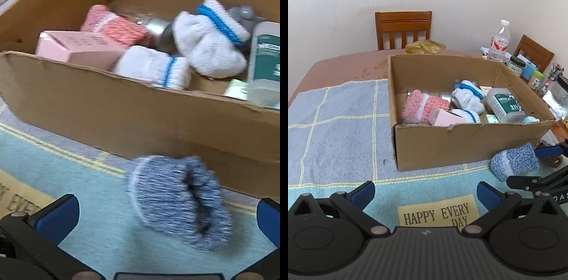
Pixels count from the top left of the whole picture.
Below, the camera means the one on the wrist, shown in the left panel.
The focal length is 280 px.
Q1. Under 200 millimeters from the camera, the rolled blue knit sock at [178, 199]? True or false?
A1. True

Q2. Where along the depth axis is the open cardboard box at [178, 122], counting from the camera in mm?
A2. 147

Q3. Is it more than 100 millimeters from the camera to point [236, 41]? True or false?
A3. True

